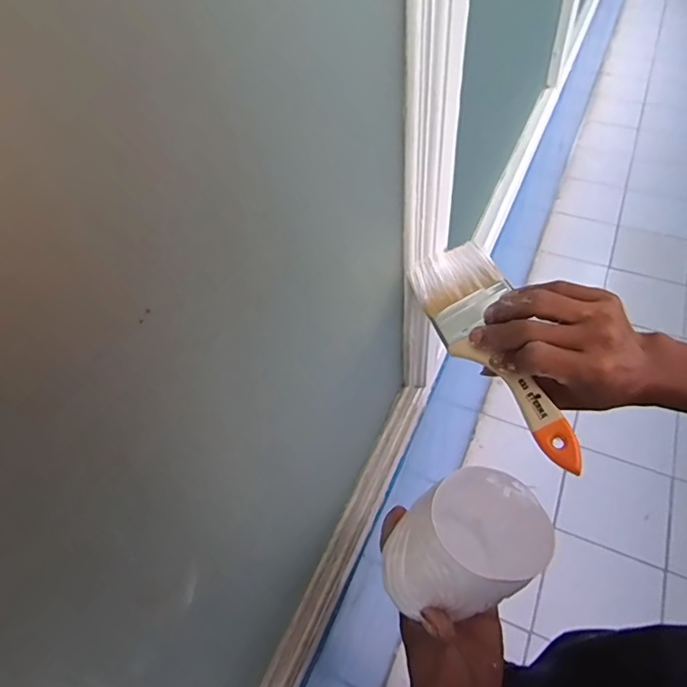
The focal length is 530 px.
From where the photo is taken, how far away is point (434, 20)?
1.017ft

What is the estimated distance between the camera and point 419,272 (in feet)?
1.488

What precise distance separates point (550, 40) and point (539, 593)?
138.9 centimetres

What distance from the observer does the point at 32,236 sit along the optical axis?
0.505 m

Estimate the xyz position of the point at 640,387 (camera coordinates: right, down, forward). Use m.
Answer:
(0.225, 0.033, 0.401)

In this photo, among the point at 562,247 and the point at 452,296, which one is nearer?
the point at 452,296

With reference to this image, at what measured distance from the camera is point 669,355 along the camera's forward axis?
0.410 metres

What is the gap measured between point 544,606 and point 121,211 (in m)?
1.511

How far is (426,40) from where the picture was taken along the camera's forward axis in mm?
318

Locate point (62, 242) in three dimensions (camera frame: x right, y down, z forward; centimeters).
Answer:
(-27.8, -10.0, 52.2)

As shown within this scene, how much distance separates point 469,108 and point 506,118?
0.258 ft

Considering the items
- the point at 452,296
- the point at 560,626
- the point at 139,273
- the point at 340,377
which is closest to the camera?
the point at 452,296

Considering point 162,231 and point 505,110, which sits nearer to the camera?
point 162,231

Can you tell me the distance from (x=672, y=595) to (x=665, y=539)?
15.8 cm

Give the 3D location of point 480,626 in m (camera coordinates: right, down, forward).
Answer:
(0.113, 0.233, 0.435)

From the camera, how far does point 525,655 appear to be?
142.1 cm

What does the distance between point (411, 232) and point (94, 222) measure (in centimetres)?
33.6

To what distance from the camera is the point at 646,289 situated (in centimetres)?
231.3

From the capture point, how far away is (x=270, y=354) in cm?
64.0

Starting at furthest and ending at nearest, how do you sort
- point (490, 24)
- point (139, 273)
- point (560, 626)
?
1. point (560, 626)
2. point (490, 24)
3. point (139, 273)

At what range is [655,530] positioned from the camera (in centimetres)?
162.1

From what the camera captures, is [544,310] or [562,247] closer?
[544,310]

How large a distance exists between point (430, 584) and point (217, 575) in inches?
12.88
